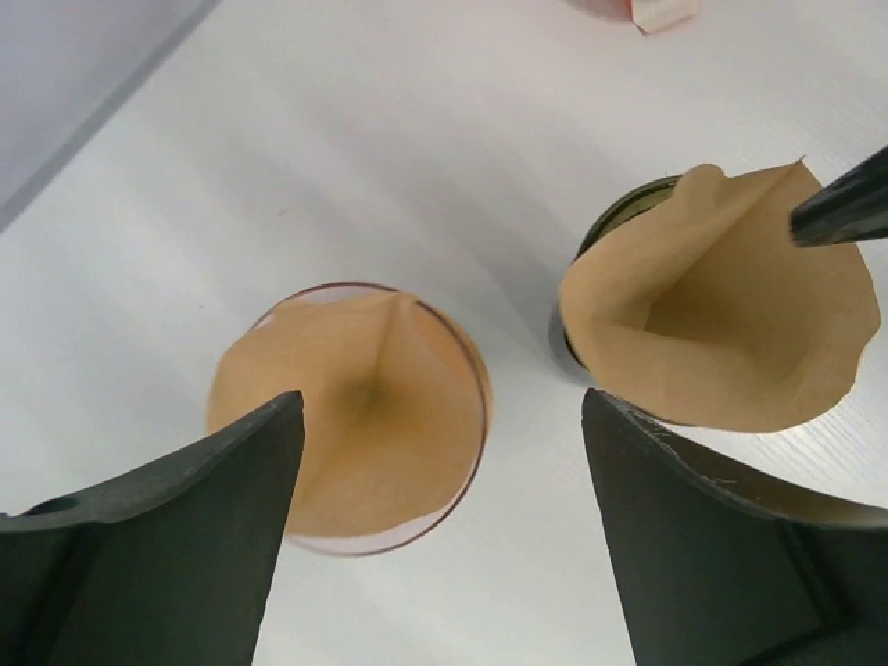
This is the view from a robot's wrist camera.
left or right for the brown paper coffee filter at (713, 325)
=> right
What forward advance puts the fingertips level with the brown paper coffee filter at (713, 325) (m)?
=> approx. 0.084 m
